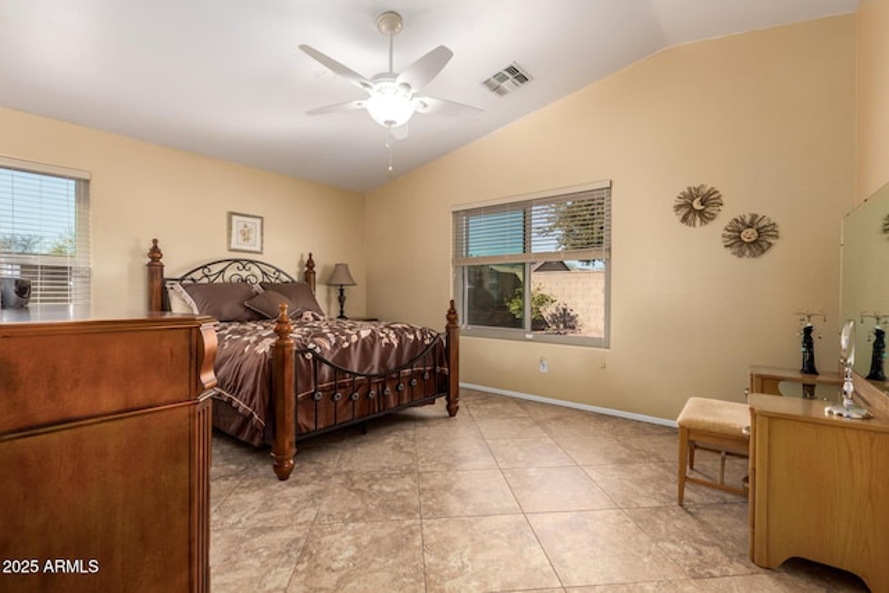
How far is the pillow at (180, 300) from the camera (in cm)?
350.6
